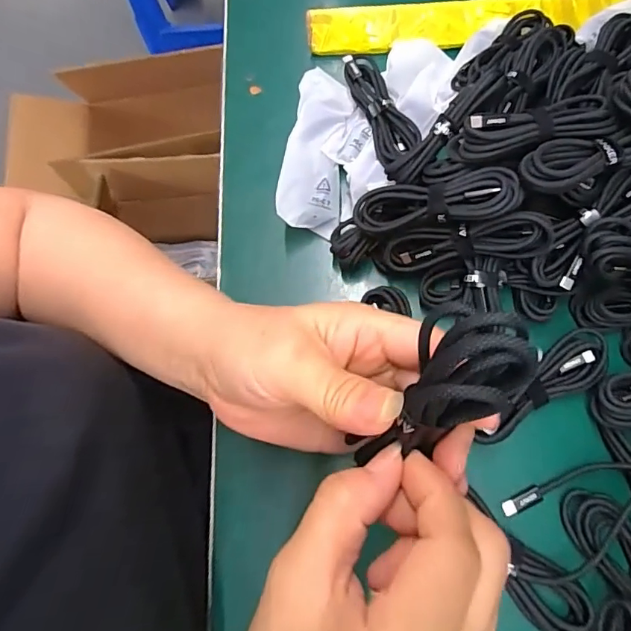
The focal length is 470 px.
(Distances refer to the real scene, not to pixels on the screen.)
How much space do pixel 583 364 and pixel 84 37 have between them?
2.440m

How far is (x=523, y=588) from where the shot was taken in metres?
0.285

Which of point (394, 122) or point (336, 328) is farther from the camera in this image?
point (394, 122)

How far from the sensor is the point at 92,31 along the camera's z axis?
2.059m

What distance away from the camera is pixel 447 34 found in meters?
0.389

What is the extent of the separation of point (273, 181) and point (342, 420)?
0.877 ft

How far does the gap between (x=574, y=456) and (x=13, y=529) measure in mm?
303

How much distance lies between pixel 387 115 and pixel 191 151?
0.552 meters

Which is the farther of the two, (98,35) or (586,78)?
(98,35)

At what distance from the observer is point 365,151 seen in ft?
1.195

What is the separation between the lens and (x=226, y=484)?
0.339m

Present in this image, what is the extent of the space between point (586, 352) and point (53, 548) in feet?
1.003

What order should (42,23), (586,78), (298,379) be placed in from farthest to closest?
(42,23)
(586,78)
(298,379)

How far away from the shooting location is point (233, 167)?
16.24 inches

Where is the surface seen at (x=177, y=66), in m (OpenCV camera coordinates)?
(-0.267, -0.498, 0.918)

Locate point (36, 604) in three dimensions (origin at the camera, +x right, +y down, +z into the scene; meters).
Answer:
(-0.101, 0.105, 0.220)

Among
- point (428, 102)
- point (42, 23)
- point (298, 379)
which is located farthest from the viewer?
point (42, 23)

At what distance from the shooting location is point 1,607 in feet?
0.700

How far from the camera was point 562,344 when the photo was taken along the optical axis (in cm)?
30.8

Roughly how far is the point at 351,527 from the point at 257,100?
0.376 m

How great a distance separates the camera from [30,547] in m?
0.227

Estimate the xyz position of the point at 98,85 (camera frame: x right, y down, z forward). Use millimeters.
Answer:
(-433, -475, 977)

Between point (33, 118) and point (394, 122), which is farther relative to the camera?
point (33, 118)
